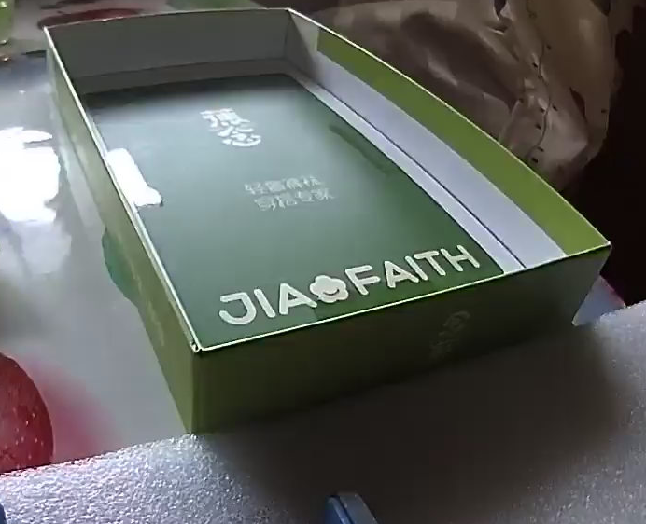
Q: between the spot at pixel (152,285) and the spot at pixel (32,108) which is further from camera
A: spot at pixel (32,108)
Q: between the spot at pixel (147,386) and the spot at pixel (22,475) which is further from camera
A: spot at pixel (147,386)
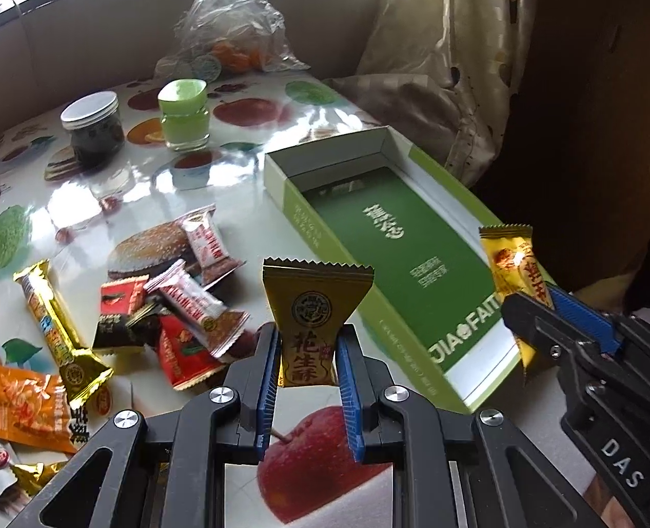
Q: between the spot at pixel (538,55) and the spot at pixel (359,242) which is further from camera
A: spot at pixel (538,55)
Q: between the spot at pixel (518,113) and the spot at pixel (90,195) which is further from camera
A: spot at pixel (518,113)
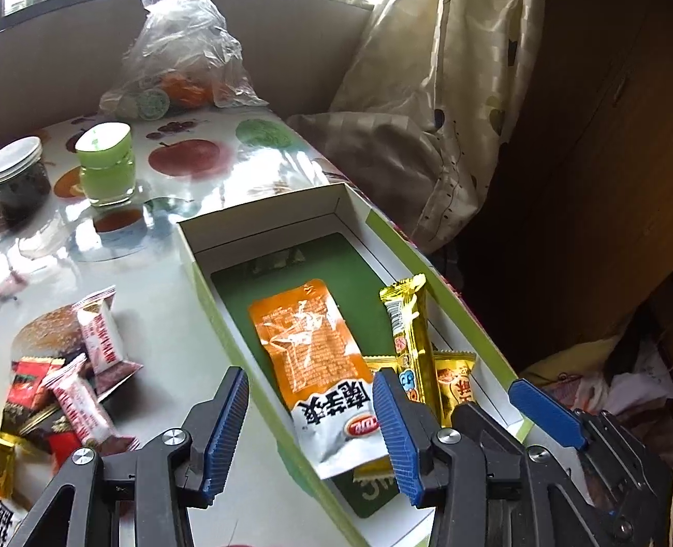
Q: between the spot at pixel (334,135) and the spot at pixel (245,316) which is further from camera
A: spot at pixel (334,135)
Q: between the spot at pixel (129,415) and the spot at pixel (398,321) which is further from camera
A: spot at pixel (398,321)
